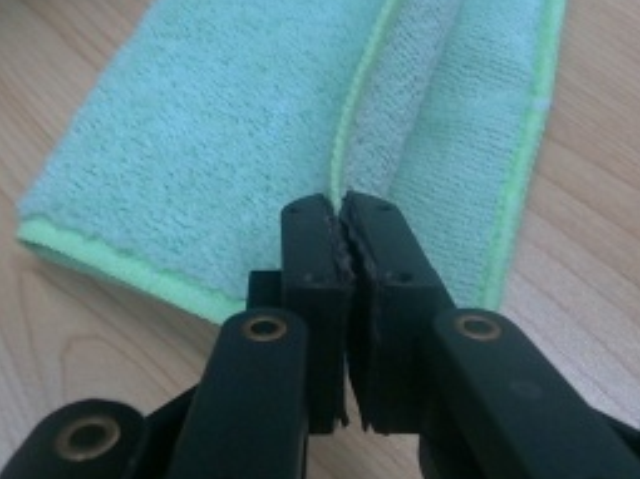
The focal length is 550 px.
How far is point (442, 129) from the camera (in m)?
0.154
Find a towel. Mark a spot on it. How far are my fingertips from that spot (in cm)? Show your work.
Where the fingertips would meet: at (330, 239), depth ≈ 11.2 cm
Towel: at (330, 66), depth ≈ 16.8 cm
Ahead = object depth − fingertip depth = 16.8 − 11.2 = 5.6 cm
Right of the fingertips ≈ 0.4 cm
Down from the fingertips ≈ -5.0 cm
Distance = √(ahead² + right² + down²) = √(5.6² + 0.4² + (-5.0)²) = 7.5 cm
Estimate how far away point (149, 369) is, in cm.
13.9
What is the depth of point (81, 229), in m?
0.151
